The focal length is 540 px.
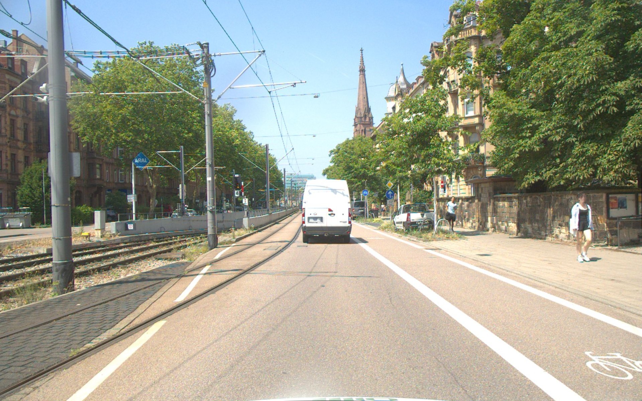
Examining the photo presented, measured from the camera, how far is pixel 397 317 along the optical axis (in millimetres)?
7324

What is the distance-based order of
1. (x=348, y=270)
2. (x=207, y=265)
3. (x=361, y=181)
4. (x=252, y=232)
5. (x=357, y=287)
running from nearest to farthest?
(x=357, y=287)
(x=348, y=270)
(x=207, y=265)
(x=252, y=232)
(x=361, y=181)

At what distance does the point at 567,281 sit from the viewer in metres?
10.7

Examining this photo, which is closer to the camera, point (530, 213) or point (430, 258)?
point (430, 258)

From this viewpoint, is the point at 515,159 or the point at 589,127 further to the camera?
the point at 515,159

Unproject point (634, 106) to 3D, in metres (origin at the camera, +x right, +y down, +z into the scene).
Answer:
(8.96, -2.53, 15.70)

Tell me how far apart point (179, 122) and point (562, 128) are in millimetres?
53272

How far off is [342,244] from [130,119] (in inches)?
1743

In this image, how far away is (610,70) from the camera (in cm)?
1631

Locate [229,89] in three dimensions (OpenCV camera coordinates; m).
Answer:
(-3.73, -3.97, 20.76)

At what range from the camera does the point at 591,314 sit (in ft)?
24.8

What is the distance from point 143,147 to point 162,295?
58.8 m

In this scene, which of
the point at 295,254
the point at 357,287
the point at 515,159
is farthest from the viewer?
the point at 515,159

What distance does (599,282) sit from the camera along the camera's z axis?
10344 mm

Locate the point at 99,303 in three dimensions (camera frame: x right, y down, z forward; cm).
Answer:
(-365, 163, 869)

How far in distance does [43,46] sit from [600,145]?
15369mm

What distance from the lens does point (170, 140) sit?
61452 mm

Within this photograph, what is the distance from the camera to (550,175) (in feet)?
63.1

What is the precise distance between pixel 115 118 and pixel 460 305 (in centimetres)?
5943

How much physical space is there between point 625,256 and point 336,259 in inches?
304

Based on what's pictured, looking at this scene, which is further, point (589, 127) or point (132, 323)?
point (589, 127)

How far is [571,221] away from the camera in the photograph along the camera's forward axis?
45.2 ft

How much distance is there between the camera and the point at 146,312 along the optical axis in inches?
307
